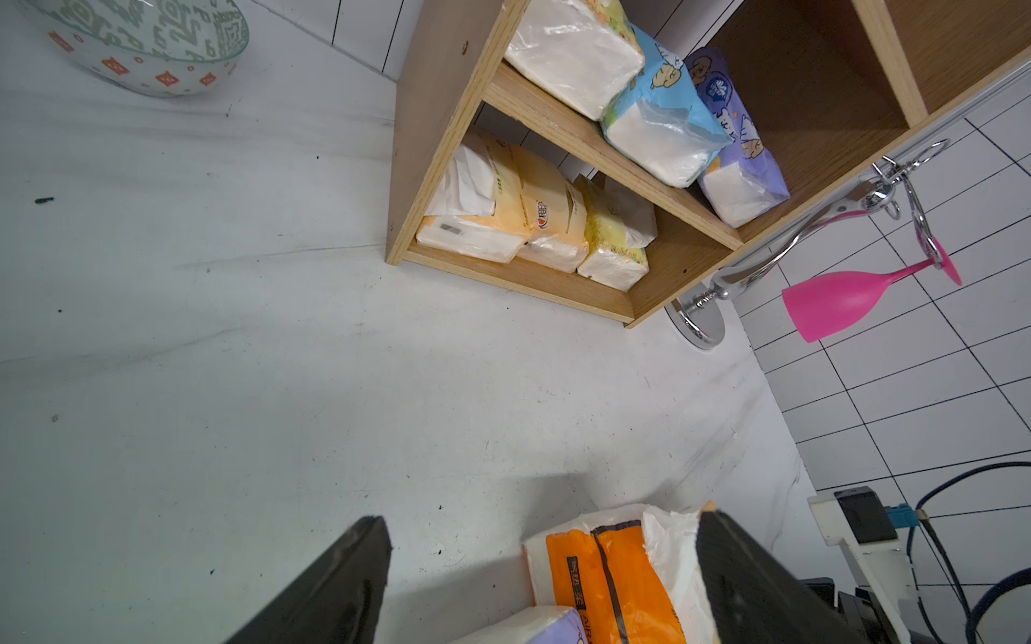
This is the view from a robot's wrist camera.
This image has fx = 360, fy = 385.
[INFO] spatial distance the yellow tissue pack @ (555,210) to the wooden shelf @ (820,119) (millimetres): 254
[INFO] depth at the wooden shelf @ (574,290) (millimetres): 426
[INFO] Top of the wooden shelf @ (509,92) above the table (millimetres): 169
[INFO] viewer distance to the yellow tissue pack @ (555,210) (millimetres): 373
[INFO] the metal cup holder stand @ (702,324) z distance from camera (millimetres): 584
